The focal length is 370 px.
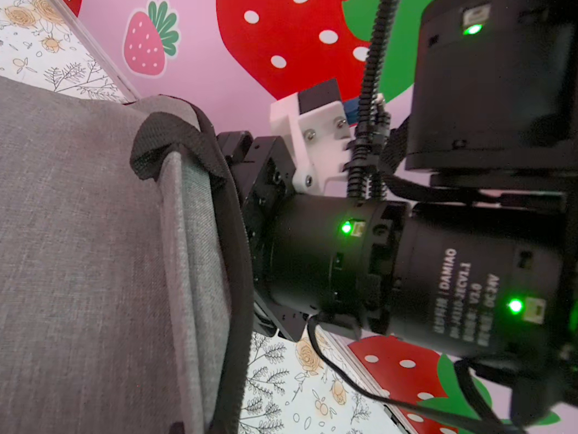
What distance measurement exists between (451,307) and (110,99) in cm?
34.3

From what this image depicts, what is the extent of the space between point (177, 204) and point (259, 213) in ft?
0.140

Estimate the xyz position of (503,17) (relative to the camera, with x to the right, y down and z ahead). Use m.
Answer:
(0.047, -0.043, 0.100)

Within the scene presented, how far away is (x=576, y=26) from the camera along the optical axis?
0.098 meters

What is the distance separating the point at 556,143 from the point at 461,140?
18 mm

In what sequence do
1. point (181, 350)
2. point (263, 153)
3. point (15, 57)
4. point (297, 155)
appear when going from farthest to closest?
point (15, 57) > point (297, 155) > point (263, 153) > point (181, 350)

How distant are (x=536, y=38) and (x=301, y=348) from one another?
11.03 inches

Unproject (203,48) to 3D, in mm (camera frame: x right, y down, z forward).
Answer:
(-87, -158, 361)

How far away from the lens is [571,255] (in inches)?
4.25

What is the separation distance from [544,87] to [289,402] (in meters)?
0.264

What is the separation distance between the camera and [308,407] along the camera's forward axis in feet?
1.008

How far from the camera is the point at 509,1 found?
9.9 centimetres

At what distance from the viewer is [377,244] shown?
13.0 centimetres

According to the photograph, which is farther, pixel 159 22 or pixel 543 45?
pixel 159 22

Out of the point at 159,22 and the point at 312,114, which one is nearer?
the point at 312,114

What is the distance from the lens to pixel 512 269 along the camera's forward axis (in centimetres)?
11.2

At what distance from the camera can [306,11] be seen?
0.307 metres

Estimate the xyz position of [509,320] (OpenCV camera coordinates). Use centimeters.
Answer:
(5.4, 2.5, 10.9)

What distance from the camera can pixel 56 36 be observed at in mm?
333

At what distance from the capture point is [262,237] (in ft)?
0.489

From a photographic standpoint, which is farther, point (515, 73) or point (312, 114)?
point (312, 114)

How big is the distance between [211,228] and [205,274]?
0.70 inches

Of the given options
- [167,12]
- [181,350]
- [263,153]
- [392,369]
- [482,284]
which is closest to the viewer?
[181,350]
